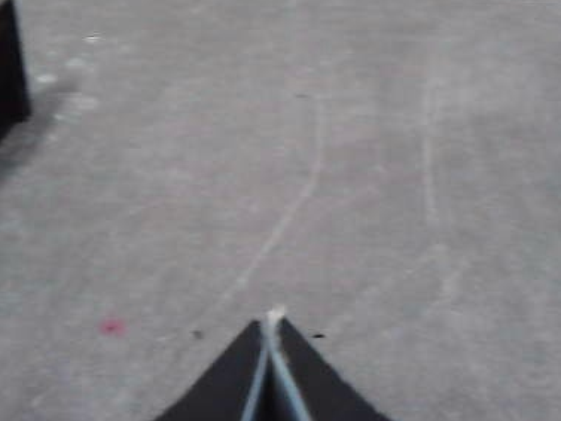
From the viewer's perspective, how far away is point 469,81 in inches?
20.78

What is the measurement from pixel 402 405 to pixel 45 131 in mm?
281

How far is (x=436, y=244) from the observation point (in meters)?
0.35

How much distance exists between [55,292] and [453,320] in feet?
0.59

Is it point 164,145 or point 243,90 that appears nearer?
point 164,145

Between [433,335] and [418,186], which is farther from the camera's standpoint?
[418,186]

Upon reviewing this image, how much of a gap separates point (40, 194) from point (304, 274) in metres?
0.15

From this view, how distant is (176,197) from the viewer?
0.37 meters

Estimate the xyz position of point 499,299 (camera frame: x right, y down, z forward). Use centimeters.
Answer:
(10.2, 4.2, 31.6)

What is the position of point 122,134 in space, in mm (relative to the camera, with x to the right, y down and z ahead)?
(-100, -48, 424)

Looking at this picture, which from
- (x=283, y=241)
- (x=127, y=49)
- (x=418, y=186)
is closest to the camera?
(x=283, y=241)

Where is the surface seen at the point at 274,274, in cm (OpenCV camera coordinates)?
(-0.3, 3.1, 32.1)

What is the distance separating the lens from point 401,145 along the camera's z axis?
1.427ft

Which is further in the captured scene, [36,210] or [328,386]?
[36,210]

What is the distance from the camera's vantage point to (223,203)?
367 mm

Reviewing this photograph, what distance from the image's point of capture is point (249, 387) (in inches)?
3.92

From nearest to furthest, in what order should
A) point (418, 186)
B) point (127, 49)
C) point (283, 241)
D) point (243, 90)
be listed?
point (283, 241) → point (418, 186) → point (243, 90) → point (127, 49)

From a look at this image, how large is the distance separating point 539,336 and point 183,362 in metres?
0.15

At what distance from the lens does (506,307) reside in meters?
0.31

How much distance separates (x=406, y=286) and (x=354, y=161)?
0.12m

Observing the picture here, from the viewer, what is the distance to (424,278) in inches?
12.82

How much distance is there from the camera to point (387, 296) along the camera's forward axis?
313 mm

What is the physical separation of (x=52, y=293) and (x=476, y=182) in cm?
24.7
